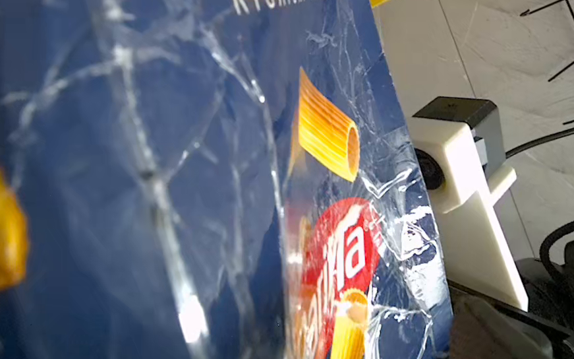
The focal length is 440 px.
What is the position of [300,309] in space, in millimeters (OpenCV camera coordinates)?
(2, 23, 97)

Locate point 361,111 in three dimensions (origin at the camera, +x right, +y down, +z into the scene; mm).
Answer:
(22, -21, 139)

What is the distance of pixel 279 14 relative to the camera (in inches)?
3.54

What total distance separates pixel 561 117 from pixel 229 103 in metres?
0.712

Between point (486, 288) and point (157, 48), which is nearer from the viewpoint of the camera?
point (157, 48)

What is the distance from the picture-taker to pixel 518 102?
0.686 m

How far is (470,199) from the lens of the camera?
0.659 feet

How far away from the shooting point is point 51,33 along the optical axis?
4.3 cm

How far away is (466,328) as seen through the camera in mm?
102

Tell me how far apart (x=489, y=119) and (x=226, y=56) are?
160mm

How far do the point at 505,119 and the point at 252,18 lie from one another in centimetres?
70.4

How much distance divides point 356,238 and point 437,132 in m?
0.083

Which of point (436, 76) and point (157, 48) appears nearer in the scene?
point (157, 48)

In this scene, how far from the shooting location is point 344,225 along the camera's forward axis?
0.124 meters

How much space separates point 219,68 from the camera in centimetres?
6.8

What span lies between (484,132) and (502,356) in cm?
12.7

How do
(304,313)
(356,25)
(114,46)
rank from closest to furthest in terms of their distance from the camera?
1. (114,46)
2. (304,313)
3. (356,25)

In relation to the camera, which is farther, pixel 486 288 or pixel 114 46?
pixel 486 288

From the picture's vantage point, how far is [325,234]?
11.2cm

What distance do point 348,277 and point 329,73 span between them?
0.050m

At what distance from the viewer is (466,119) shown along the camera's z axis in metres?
0.193

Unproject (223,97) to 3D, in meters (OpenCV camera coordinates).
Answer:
(-0.010, -0.012, 0.069)

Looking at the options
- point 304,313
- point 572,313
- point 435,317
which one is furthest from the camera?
point 572,313
